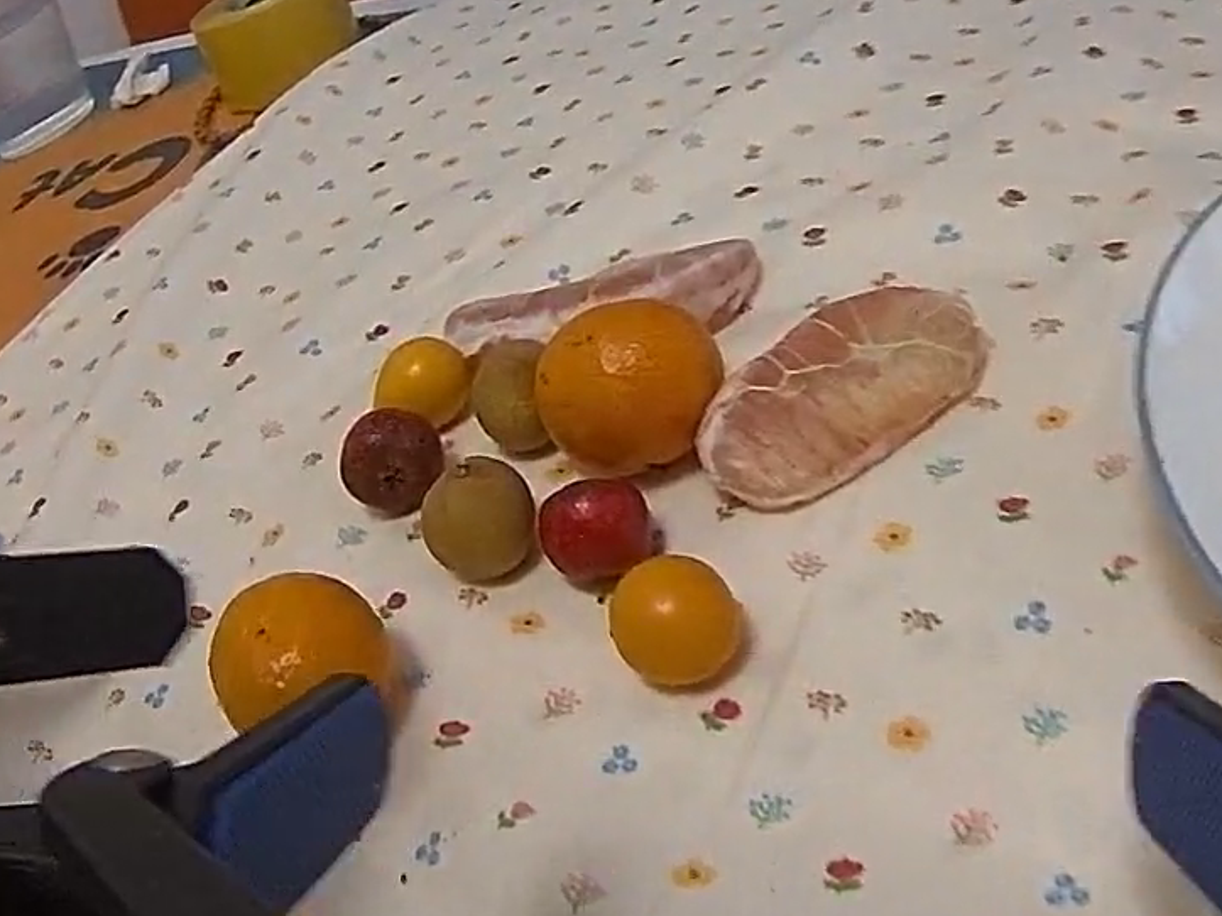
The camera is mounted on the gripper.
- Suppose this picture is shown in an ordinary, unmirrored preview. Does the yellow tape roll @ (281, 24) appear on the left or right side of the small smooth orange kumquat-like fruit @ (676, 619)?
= left
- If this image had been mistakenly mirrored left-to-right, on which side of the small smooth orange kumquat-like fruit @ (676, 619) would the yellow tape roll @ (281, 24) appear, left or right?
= right
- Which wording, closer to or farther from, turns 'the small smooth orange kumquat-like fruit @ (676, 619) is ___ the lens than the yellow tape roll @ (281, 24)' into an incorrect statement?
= farther from
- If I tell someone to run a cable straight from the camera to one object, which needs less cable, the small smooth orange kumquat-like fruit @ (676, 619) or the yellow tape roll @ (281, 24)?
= the small smooth orange kumquat-like fruit
